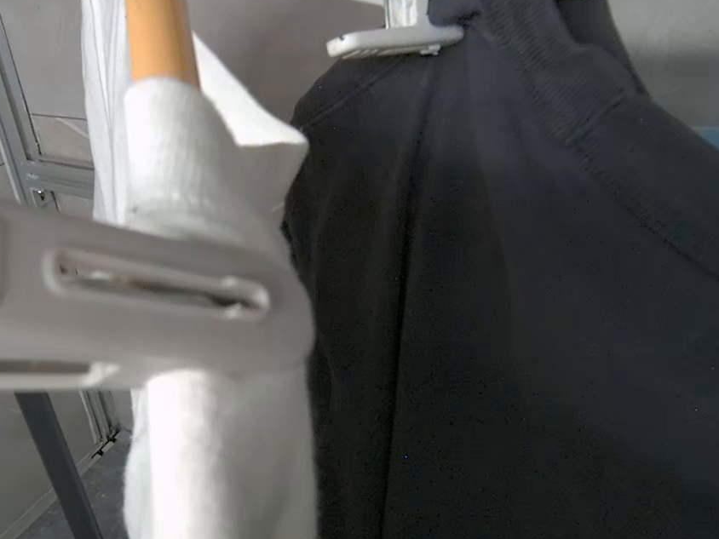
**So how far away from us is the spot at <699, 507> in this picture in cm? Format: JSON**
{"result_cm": 17.7}

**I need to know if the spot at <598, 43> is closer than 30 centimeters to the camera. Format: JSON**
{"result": true}

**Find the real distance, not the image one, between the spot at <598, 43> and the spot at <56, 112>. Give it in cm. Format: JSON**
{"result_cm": 59.9}

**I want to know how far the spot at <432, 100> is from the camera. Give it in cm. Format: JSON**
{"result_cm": 23.2}

